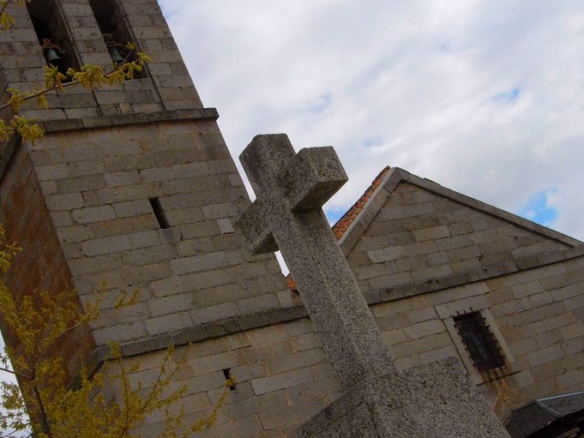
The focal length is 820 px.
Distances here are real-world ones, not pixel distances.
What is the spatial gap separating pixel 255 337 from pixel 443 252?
3809 millimetres

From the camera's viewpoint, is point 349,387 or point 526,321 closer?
point 349,387

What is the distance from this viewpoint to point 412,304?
39.5 ft

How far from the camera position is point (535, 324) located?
42.0ft

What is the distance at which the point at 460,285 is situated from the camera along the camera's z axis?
12.6m

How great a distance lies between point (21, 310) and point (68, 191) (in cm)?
180

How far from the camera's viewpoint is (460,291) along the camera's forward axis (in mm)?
12566

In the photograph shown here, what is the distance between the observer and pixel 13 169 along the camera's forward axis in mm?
11627

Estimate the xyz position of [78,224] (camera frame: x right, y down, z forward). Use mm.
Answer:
(-2748, 67, 10533)

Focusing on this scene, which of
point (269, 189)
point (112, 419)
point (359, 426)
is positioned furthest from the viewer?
point (112, 419)

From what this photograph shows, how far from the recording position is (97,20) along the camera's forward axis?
45.5ft

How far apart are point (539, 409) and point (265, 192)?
24.9 ft

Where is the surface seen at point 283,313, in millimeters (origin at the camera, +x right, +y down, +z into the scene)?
(-113, 1243, 10804)

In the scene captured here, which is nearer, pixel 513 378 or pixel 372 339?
pixel 372 339

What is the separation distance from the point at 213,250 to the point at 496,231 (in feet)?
16.5

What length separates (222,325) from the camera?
10.3 meters

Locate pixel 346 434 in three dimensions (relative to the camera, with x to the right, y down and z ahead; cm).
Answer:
(27, 107, 405)

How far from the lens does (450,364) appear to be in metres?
4.14

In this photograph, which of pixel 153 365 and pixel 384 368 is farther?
pixel 153 365

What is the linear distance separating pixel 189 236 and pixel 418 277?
3577mm

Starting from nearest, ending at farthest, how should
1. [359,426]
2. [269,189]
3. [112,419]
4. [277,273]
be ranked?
[359,426] → [269,189] → [112,419] → [277,273]

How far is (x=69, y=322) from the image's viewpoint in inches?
403

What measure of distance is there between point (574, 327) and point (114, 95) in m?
7.99
